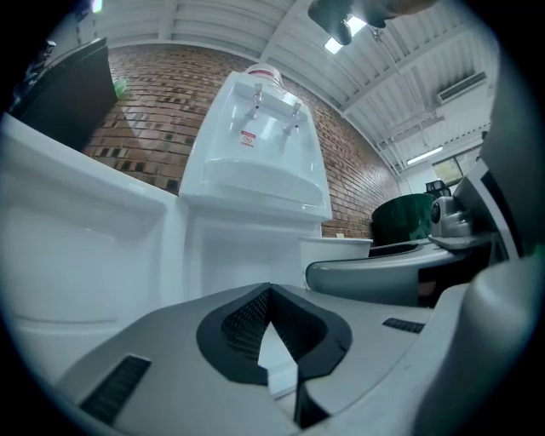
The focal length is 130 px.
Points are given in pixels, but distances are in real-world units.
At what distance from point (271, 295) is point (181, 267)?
0.449 ft

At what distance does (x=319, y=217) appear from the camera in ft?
0.911

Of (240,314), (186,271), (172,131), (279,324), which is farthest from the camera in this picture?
(172,131)

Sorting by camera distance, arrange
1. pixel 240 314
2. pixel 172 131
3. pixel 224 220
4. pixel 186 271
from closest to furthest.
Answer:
pixel 240 314
pixel 186 271
pixel 224 220
pixel 172 131

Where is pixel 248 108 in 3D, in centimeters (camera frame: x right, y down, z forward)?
(-7.0, -29.8, 29.7)

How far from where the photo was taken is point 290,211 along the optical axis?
0.782 ft

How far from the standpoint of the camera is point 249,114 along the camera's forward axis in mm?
293

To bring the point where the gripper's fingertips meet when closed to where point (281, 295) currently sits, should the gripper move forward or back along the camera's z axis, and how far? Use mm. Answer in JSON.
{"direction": "back", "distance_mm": 30}

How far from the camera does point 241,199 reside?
192mm

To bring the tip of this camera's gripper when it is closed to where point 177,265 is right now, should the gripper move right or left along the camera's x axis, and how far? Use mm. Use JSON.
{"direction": "left", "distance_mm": 135}

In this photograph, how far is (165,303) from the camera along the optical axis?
11.2 centimetres

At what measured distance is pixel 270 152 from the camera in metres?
0.310

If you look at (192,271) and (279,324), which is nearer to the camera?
(279,324)

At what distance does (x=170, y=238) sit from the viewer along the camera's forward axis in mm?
139

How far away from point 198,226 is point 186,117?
2.740 feet

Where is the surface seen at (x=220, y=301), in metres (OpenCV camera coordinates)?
(-0.032, 0.054, 0.067)

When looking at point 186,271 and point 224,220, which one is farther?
point 224,220

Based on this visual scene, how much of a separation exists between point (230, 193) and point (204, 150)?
8.8 cm

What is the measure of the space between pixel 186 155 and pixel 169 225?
56.0 centimetres

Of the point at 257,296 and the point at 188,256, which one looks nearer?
the point at 257,296

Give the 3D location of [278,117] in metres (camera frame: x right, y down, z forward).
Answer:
(0.015, -0.309, 0.349)

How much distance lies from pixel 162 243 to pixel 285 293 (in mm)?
155

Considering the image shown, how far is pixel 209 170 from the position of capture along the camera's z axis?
0.577 ft

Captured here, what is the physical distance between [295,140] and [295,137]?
1.6 centimetres

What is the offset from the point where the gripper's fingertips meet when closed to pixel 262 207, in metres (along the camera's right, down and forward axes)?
(-0.026, -0.066, 0.104)

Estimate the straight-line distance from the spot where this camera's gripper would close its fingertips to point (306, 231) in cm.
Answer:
20.1

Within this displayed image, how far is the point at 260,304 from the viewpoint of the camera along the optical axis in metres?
0.082
